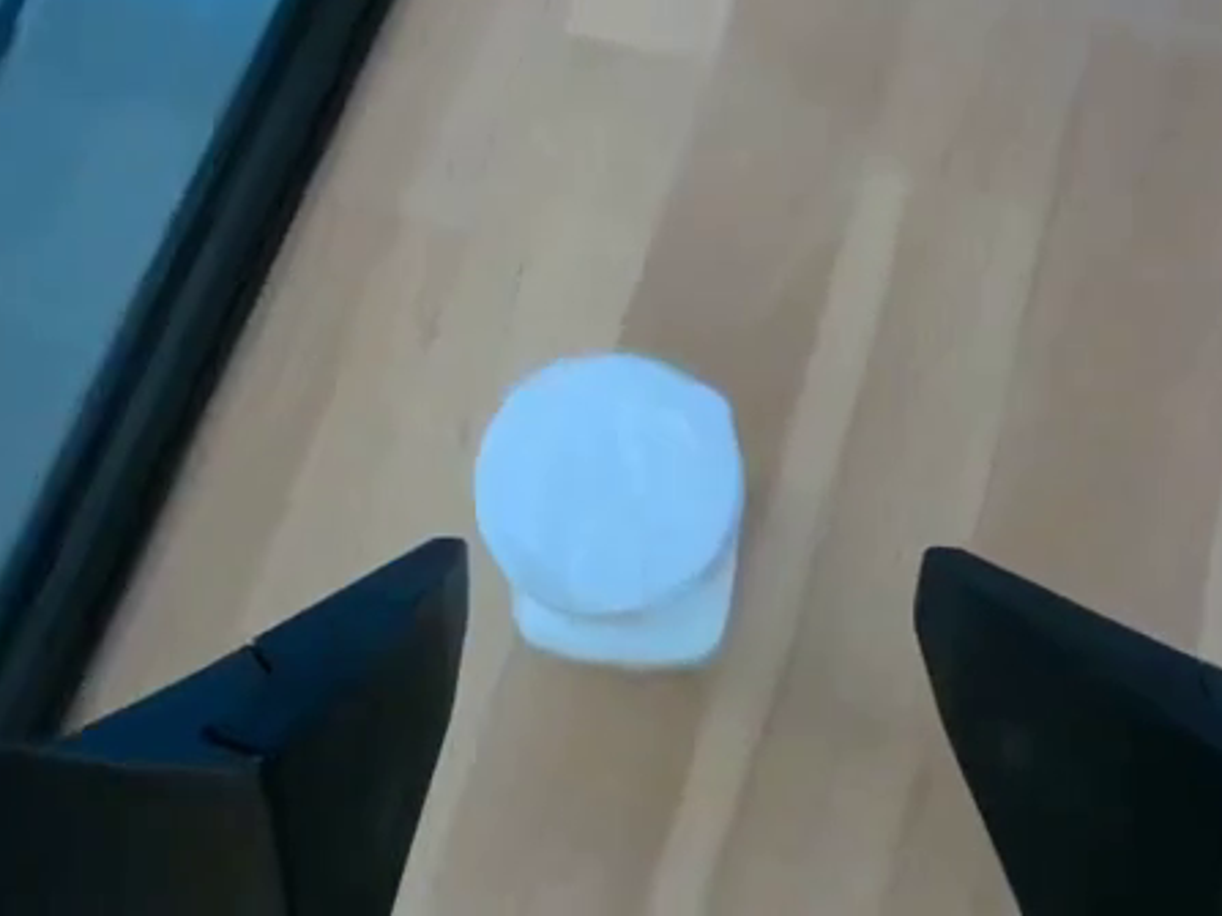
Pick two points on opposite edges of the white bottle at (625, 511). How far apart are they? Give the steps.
True span ≈ 3.8 cm
Edges: (477, 511), (739, 511)
Apparent span = 739 - 477 = 262 px
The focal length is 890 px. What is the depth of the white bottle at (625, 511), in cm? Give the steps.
Depth = focal length × true span / apparent span = 890 × 3.8 / 262 = 12.9 cm
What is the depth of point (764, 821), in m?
0.19
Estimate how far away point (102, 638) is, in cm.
22.0
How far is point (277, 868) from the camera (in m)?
0.06
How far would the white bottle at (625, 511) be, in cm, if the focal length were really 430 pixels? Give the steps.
Depth = focal length × true span / apparent span = 430 × 3.8 / 262 = 6.2 cm
